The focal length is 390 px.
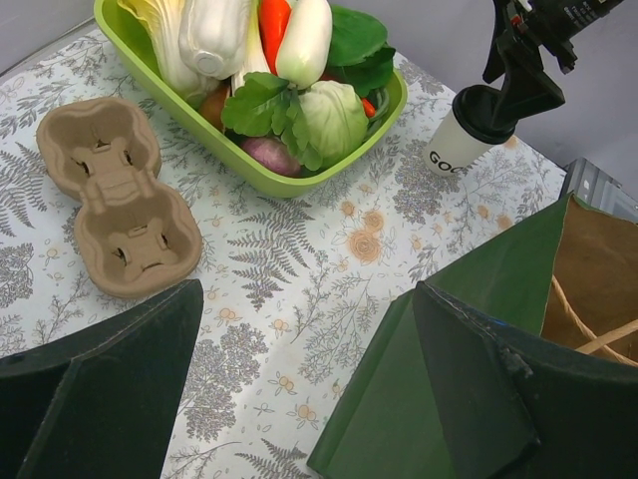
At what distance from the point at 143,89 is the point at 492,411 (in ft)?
1.810

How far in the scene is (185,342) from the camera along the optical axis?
0.132 metres

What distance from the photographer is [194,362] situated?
1.302 ft

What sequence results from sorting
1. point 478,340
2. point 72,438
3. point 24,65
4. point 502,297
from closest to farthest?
point 72,438 < point 478,340 < point 502,297 < point 24,65

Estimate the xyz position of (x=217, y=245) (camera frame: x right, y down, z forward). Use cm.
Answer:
(-10.8, 0.3, 45.3)

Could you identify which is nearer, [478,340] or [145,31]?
[478,340]

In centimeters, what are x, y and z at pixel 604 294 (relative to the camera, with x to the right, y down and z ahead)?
(23.0, 4.0, 30.2)

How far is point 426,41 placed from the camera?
2.234 ft

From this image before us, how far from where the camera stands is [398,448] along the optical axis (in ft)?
0.817

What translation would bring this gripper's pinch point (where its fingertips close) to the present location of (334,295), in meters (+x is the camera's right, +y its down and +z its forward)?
(0.029, 0.045, 0.319)

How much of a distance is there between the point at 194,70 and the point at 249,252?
8.17 inches

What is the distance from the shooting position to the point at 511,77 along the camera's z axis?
1.310 feet

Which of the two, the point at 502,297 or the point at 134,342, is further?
the point at 502,297

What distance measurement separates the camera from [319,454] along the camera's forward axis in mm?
368

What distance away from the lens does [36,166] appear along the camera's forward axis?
1.414 feet

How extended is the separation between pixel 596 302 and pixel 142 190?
422 mm

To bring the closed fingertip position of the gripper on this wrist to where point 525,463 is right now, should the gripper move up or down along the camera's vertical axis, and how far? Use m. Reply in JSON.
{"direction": "down", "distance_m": 0.024}

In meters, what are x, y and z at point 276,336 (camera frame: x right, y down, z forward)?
(-0.038, 0.103, 0.430)

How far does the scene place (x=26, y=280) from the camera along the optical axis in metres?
0.383

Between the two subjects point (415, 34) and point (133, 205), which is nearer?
point (133, 205)

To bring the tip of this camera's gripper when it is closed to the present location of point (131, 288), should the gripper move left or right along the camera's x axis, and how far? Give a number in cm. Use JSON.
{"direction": "left", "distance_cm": 16.1}

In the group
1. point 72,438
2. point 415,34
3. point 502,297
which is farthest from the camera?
point 415,34

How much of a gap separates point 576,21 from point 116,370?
47.4 cm

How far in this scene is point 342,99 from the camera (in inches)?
17.07

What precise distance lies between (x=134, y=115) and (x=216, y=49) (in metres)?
0.113

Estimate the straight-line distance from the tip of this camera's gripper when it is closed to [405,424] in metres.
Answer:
0.163

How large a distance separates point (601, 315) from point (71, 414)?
1.218ft
